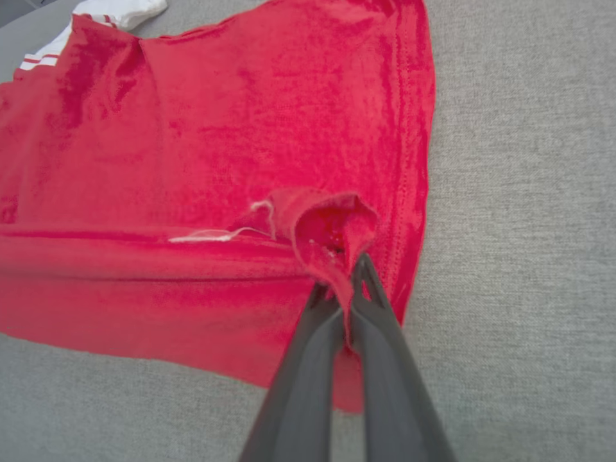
farther target (the spot at pixel (90, 376), the spot at pixel (239, 292)) ... The spot at pixel (90, 376)
range to the spot at pixel (158, 386) ... 0.178 m
depth reading for the spot at pixel (484, 237) ... 0.132 m
the spot at pixel (240, 19) observed depth ... 0.203 m
